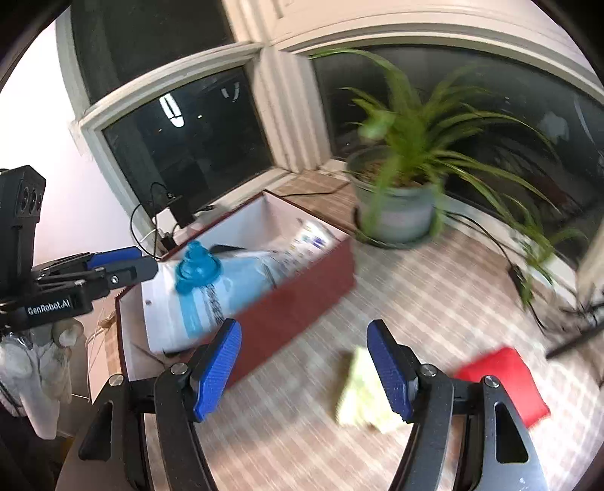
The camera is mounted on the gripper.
Input: Find the distance between point <290, 384> and the tabletop at <434, 302>.
Output: 8 inches
Input: Find the box and give the pixel.
Output: <302, 298>
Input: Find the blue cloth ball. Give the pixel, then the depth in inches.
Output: no blue cloth ball in view
